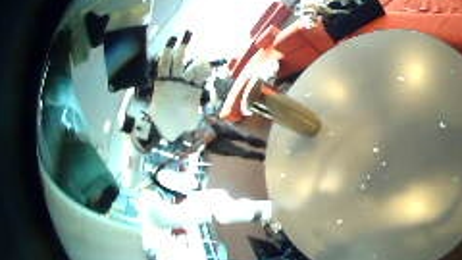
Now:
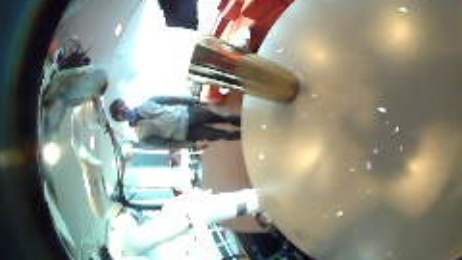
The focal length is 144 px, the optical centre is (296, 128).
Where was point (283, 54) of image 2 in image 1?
[311, 99]
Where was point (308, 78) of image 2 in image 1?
[329, 120]
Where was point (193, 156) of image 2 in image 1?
[201, 167]
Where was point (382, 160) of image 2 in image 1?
[373, 186]
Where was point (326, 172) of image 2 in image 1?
[333, 192]
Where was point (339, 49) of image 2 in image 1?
[354, 104]
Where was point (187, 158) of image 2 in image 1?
[195, 168]
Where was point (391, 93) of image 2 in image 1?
[385, 141]
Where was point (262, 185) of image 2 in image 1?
[278, 199]
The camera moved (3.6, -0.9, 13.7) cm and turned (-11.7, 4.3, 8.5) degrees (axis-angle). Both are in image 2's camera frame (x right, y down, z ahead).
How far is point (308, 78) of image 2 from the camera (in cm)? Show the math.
Match in image 1: (329, 120)
Lens distortion: small
Without the rotation = (329, 120) rotated by (11.7, -4.3, -8.5) degrees = (315, 86)
Shift in y = 86 − 78 = 8 px, too small to triangulate
Depth ≈ 38.1 cm
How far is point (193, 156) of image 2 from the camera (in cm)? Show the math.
Match in image 1: (201, 167)
Lens distortion: too large to triangulate
Depth ≈ 393.2 cm
